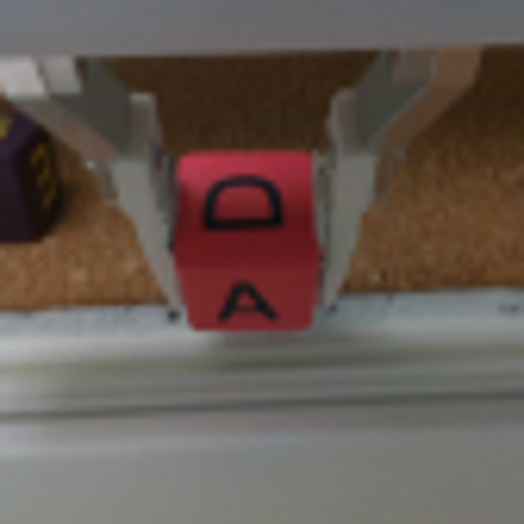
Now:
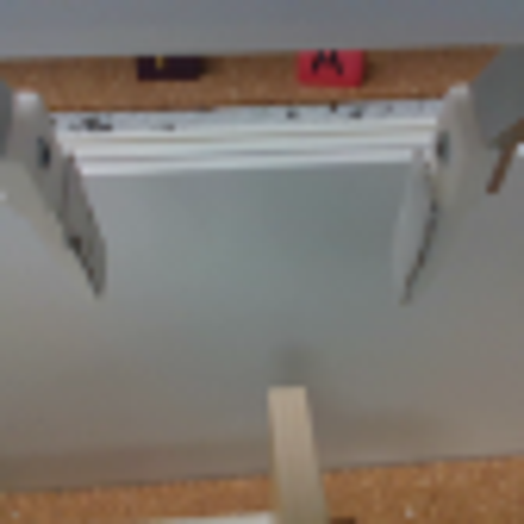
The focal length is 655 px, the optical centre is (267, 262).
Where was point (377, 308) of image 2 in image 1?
out of view
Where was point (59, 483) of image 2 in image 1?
out of view
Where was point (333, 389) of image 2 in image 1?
out of view
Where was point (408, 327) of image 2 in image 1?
out of view
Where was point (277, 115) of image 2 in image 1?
[145, 321]
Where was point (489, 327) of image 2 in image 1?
out of view
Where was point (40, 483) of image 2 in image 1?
out of view
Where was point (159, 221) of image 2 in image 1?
out of view
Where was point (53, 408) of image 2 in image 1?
out of view
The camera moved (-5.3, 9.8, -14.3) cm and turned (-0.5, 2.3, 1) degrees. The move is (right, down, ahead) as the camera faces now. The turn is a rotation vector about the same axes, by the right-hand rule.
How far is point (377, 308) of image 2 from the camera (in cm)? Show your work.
Match in image 1: out of view, so can't triangulate
Estimated depth ≈ 37.0 cm
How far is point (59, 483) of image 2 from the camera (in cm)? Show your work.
Match in image 1: out of view, so can't triangulate
Estimated depth ≈ 44.0 cm
